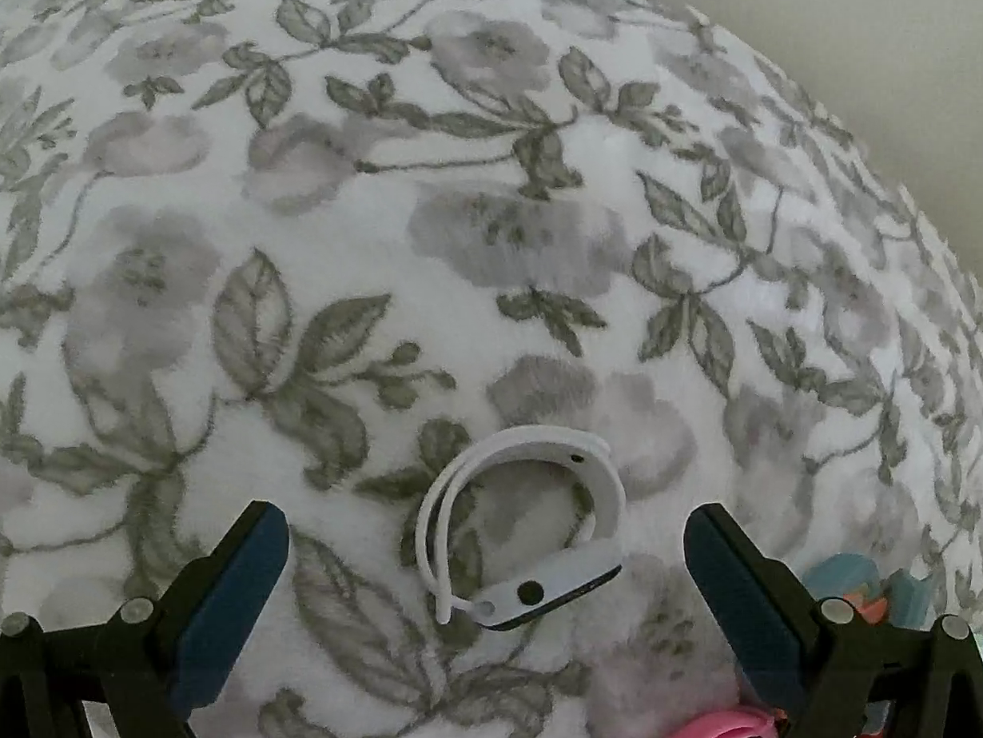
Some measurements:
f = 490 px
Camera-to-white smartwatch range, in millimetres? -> Its depth is about 105 millimetres.
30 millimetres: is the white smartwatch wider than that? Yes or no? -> Yes.
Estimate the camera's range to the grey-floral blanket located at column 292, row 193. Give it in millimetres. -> The depth is 152 millimetres.
